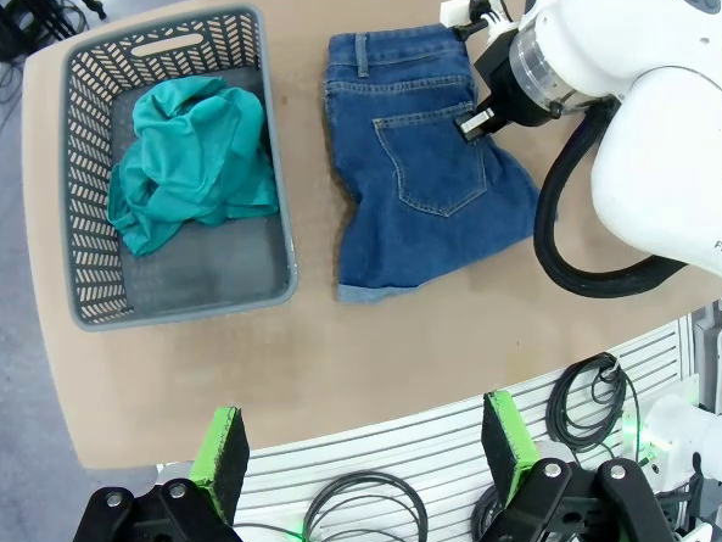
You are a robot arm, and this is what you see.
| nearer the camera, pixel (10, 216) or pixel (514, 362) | pixel (514, 362) |
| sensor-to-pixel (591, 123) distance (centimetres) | 31 |
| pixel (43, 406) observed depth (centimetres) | 122 |
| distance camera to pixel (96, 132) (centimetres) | 42 |
